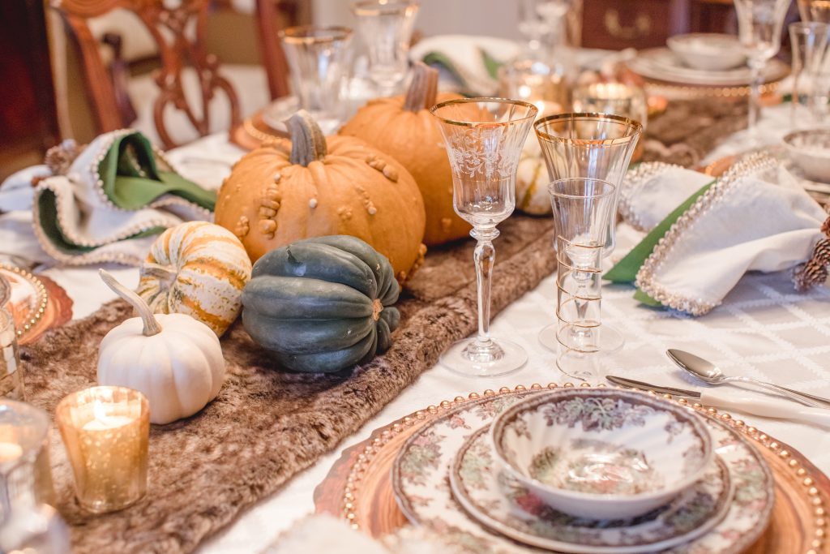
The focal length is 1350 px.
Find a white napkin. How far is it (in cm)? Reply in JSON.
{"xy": [722, 230], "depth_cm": 116.9}
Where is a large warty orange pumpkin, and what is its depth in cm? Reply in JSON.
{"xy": [323, 197], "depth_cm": 114.8}
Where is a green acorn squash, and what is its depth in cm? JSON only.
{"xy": [322, 303], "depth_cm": 101.6}
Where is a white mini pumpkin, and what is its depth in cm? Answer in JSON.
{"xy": [161, 358], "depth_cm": 96.6}
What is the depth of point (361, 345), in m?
1.041
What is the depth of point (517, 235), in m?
1.326
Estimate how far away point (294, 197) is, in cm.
115.0
